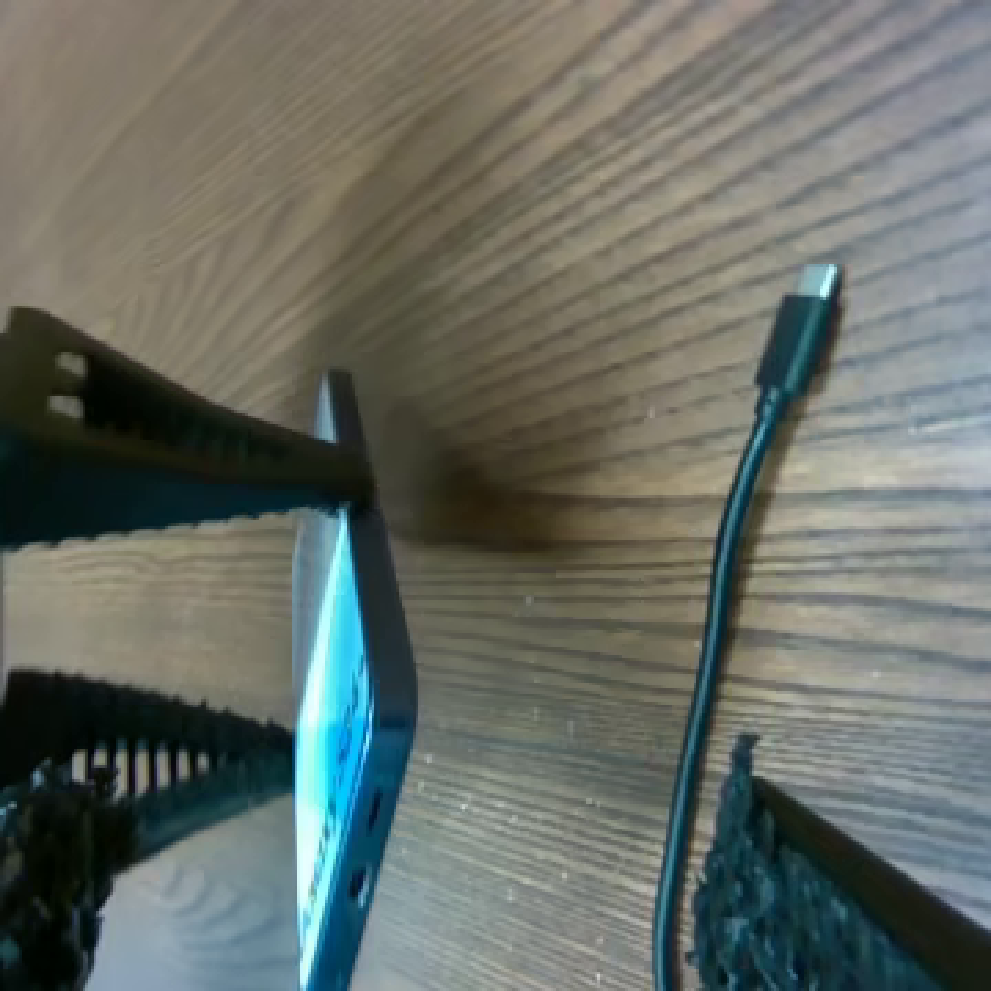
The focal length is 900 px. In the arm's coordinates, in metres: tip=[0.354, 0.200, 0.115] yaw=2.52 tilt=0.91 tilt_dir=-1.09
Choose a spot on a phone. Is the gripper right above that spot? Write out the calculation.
Phone: at (342, 821)
Where the gripper would land: (894, 643)
Gap right in the picture ≈ -0.041 m
Gap up in the picture ≈ -0.021 m
Picture right, in the arm's axes = (cos(yaw), sin(yaw)) = (cos(2.52), sin(2.52)) = (-0.813, 0.582)
Picture up, in the arm's axes = (-sin(yaw), cos(yaw)) = (-0.582, -0.813)
Move = gap right × picture right + gap up × picture up = -0.041 × (-0.813, 0.582) + (-0.021) × (-0.582, -0.813) = (0.046, -0.007) m
New position = tip + move = (0.354, 0.200) + (0.046, -0.007) = (0.400, 0.193) m
Length of the move = √(0.046² + (-0.007)²) = 0.047 m
Lined up (within 0.02 m)? 0.047 ≥ 0.02, so no
